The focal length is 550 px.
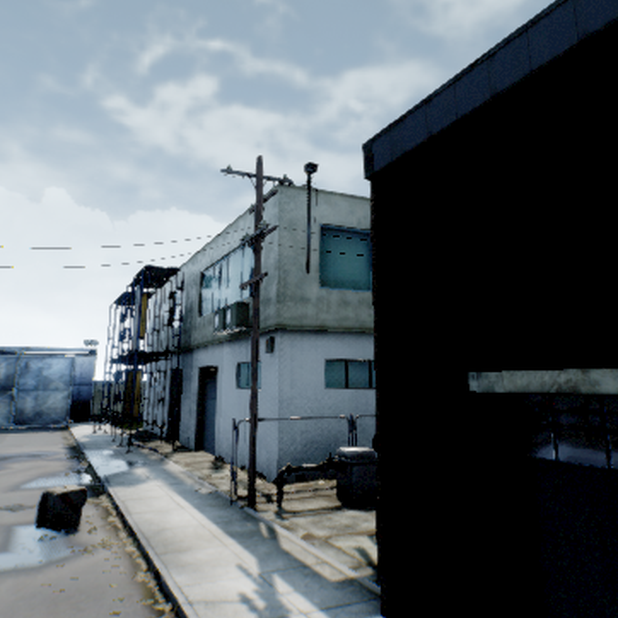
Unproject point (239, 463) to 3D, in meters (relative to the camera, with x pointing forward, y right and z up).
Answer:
(21.33, -2.55, -5.64)

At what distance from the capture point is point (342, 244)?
20043 mm

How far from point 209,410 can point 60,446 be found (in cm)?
1069

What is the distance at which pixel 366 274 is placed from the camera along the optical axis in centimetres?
2033

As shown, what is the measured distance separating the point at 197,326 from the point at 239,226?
747cm

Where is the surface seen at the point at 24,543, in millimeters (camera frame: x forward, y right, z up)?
(12772, -6164, -5014)

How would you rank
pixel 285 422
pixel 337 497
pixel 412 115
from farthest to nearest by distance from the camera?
pixel 285 422
pixel 337 497
pixel 412 115

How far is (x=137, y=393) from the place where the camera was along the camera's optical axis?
90.0 ft

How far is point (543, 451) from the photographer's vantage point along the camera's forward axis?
6274mm

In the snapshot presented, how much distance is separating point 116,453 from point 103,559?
1614 cm

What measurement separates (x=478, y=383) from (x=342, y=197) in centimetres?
1448

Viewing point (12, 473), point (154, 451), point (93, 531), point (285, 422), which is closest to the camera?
point (93, 531)

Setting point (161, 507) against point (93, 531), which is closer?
point (93, 531)

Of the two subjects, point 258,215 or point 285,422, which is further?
point 285,422

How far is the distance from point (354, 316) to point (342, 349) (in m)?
1.22

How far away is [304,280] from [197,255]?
40.0 ft

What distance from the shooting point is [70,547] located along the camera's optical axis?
12.4 metres

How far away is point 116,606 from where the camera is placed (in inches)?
362

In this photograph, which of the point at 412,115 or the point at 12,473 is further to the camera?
the point at 12,473

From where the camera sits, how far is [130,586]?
10080 millimetres

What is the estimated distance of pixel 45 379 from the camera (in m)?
46.9

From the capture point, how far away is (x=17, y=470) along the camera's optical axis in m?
23.3

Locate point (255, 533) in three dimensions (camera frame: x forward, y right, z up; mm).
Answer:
(12557, -1143, -4786)
